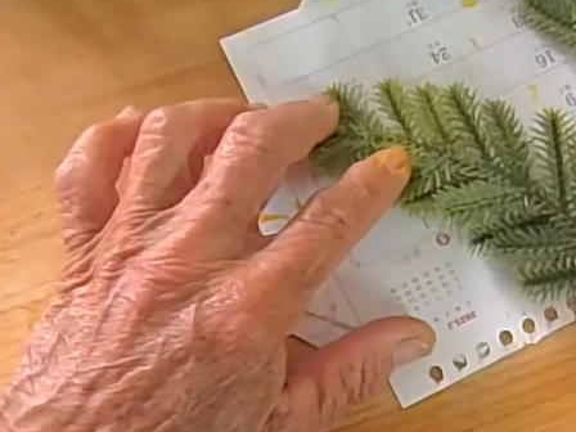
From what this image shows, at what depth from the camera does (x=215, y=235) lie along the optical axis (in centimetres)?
20.1

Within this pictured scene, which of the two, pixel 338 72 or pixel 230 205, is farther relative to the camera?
pixel 338 72

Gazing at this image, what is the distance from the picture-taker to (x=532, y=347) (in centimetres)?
22.9

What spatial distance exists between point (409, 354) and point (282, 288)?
0.050 m

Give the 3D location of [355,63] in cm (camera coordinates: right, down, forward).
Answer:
(2.5, -5.4, 26.2)

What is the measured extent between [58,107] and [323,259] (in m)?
0.118

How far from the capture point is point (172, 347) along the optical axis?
189mm

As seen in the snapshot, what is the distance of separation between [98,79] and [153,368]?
12.1 centimetres

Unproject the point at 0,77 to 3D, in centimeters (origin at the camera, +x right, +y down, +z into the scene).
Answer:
(-10.0, -4.8, 26.9)

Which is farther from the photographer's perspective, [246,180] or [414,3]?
[414,3]

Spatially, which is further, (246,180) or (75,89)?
(75,89)

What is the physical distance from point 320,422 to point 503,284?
0.249ft

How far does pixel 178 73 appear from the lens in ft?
0.875

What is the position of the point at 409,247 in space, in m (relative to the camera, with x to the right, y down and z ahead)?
(0.041, 0.011, 0.241)

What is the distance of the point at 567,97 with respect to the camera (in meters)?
0.254

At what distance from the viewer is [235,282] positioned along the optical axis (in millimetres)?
192

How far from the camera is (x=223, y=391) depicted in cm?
19.0

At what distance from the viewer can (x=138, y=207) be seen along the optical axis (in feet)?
0.691

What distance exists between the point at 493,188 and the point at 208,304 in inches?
3.98

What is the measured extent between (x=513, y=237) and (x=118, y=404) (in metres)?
0.129

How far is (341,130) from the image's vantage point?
0.250m
